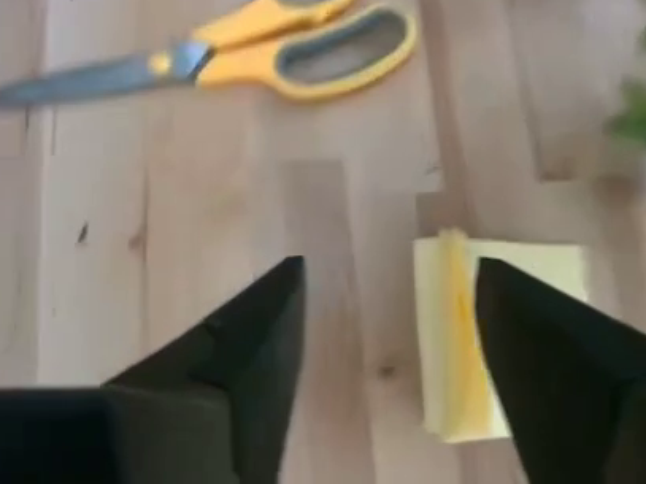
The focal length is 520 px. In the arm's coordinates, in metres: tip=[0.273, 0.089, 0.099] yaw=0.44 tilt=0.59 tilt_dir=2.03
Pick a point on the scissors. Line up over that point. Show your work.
Scissors: at (227, 48)
Going straight down, the gripper lands at: (380, 298)
Offset right in the picture ≈ -0.069 m
Offset up in the picture ≈ 0.112 m
Picture right, in the arm's axes = (cos(yaw), sin(yaw)) = (cos(0.44), sin(0.44)) = (0.905, 0.426)
Picture up, in the arm's axes = (-sin(yaw), cos(yaw)) = (-0.426, 0.905)
Move = offset right × picture right + offset up × picture up = -0.069 × (0.905, 0.426) + 0.112 × (-0.426, 0.905) = (-0.110, 0.072) m
New position = tip + move = (0.273, 0.089) + (-0.110, 0.072) = (0.163, 0.161) m
Length of the move = √((-0.110)² + 0.072²) = 0.131 m
Lined up before the move (within 0.02 m)? 0.131 ≥ 0.02, so no
